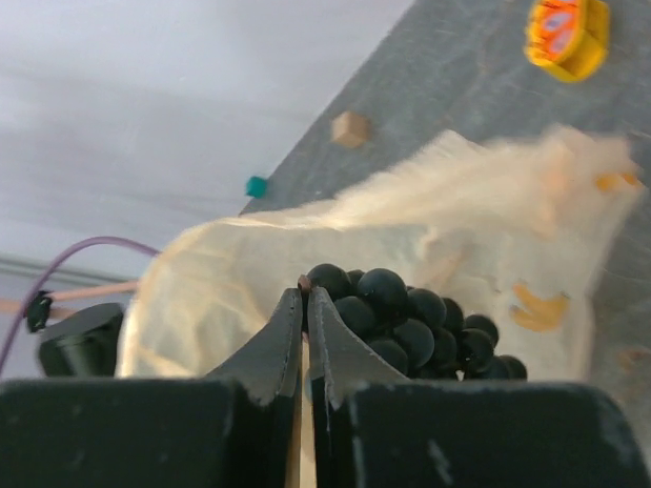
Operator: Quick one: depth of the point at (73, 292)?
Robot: about 68.7 centimeters
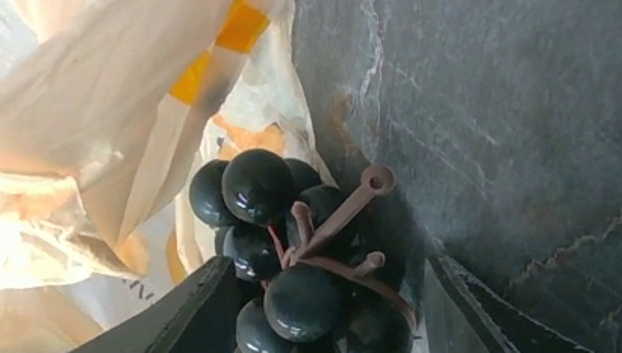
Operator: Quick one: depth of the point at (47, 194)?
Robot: about 13.1 centimeters
